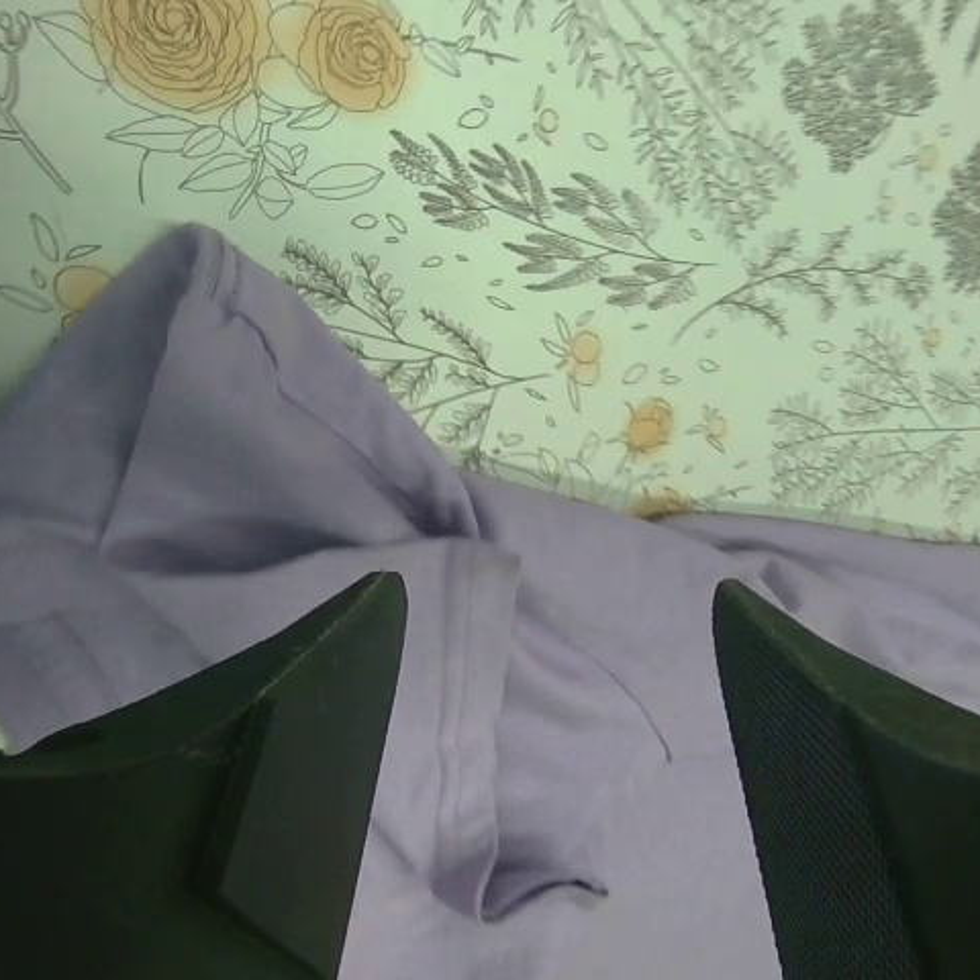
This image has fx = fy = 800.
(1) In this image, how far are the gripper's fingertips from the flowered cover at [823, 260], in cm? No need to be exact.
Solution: The gap is 20 cm.
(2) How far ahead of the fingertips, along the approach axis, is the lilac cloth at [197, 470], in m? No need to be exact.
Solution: About 0.05 m along the axis.
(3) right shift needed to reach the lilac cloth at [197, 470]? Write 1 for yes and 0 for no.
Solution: 0
